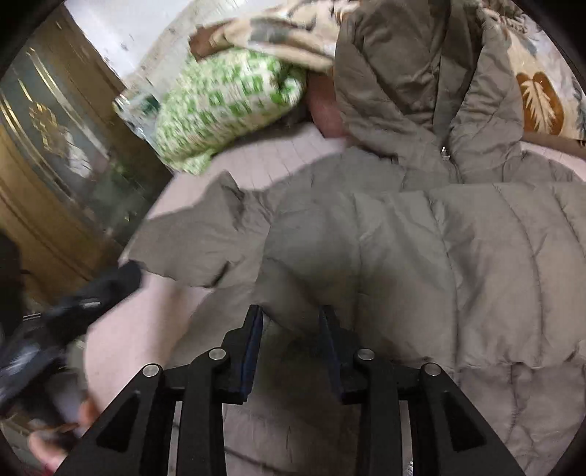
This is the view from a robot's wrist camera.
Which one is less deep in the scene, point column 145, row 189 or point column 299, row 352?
point column 299, row 352

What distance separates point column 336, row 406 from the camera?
5 in

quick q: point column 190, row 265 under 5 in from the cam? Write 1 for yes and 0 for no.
0

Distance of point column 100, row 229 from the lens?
30 in

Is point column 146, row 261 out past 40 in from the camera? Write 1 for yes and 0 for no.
0

